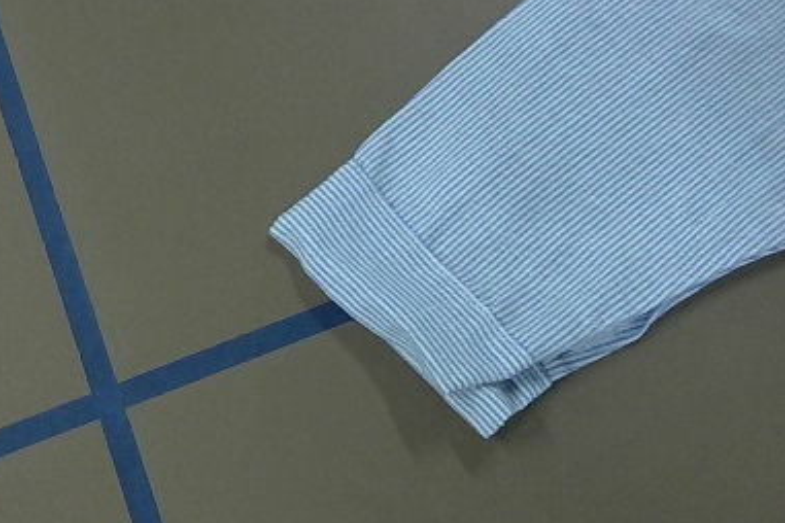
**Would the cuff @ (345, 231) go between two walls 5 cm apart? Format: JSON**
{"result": true}

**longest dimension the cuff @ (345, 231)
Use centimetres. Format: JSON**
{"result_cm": 11.2}

